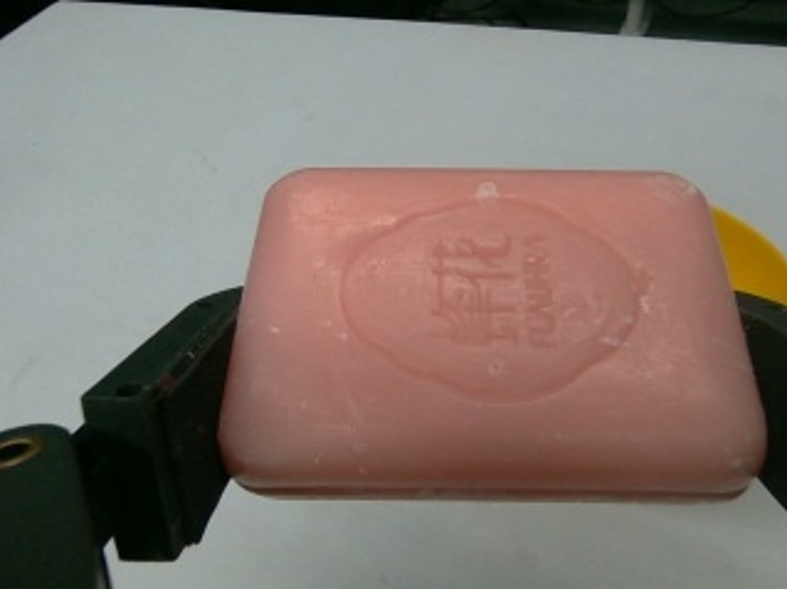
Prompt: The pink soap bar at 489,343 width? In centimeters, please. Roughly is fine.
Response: Maybe 5 centimeters.

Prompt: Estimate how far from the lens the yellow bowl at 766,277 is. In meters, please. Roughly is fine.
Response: It's roughly 0.18 meters from the lens.

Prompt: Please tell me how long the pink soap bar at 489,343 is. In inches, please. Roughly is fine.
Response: 3 inches end to end.

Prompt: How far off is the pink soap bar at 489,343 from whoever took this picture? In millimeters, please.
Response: 75 millimeters from the camera.

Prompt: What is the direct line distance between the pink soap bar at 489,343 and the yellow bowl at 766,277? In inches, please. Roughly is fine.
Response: About 6 inches, straight-line.

